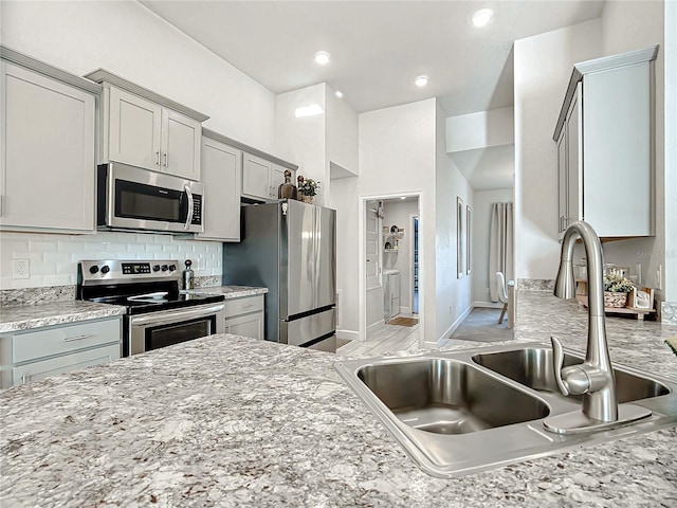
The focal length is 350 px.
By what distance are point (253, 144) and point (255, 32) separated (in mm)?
1168

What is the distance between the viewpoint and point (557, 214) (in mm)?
3002

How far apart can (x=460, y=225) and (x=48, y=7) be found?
5773 mm

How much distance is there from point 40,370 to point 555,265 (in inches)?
139

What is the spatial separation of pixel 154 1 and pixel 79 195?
5.79 feet

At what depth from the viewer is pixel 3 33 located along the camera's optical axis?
206 centimetres

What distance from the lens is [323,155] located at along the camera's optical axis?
4109mm

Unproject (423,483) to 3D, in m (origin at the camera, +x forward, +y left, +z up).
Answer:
(0.49, -0.12, -0.32)

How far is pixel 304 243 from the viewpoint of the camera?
3.33 metres

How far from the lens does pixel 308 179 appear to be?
4.02 metres

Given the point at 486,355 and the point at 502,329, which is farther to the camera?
the point at 502,329

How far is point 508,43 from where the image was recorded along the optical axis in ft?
10.9

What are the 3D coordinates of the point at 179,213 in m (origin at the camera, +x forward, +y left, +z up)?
(2.72, 1.22, 0.31)

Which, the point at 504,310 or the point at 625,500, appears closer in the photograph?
the point at 625,500

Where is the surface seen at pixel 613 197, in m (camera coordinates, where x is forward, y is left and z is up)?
(1.89, -1.46, 0.30)

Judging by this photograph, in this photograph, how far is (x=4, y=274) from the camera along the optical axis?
200 centimetres

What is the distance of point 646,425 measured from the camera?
26.3 inches

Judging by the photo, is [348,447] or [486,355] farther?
[486,355]

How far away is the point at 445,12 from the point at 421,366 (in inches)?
119

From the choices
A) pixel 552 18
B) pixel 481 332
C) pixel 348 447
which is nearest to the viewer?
pixel 348 447

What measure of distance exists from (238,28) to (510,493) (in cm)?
370

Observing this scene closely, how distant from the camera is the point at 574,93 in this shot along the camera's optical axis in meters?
2.10

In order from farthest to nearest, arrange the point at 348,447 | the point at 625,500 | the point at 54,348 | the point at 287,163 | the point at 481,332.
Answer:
the point at 481,332
the point at 287,163
the point at 54,348
the point at 348,447
the point at 625,500
